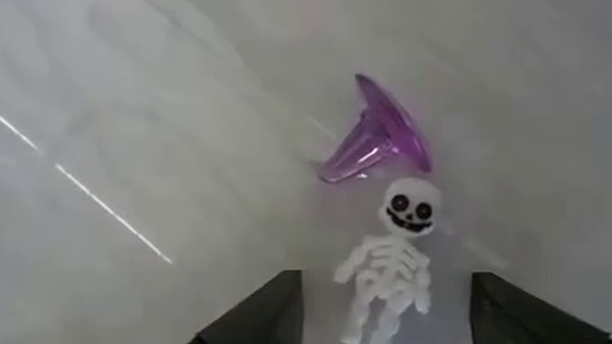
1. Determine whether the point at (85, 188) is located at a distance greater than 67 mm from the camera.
yes
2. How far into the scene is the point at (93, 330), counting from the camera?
105 mm
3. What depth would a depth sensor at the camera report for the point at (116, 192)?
108 mm
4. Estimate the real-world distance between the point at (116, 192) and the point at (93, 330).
28 mm
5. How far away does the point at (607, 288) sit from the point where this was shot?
98 mm
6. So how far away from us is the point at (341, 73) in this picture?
107 mm
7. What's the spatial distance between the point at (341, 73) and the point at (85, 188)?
57 mm
